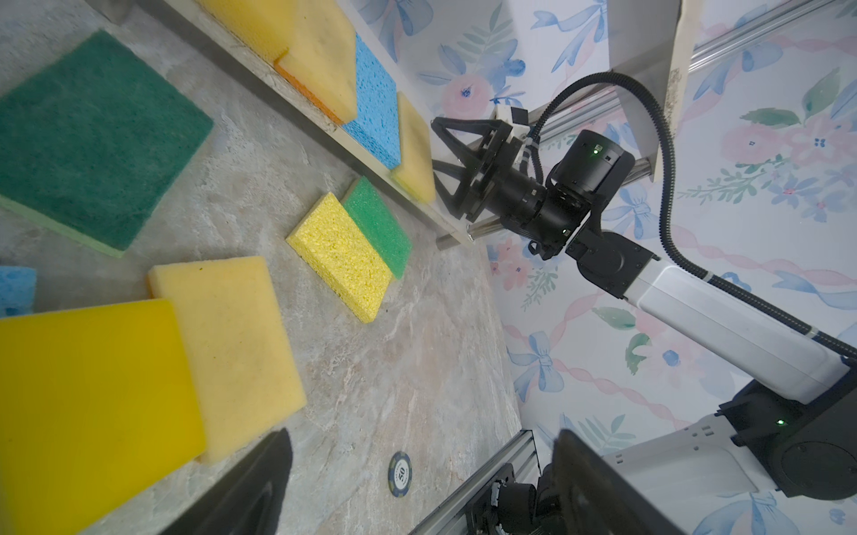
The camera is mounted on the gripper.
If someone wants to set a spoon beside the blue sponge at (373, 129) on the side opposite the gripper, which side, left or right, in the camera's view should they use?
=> Left.
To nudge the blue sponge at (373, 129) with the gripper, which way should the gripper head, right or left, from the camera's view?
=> Left.
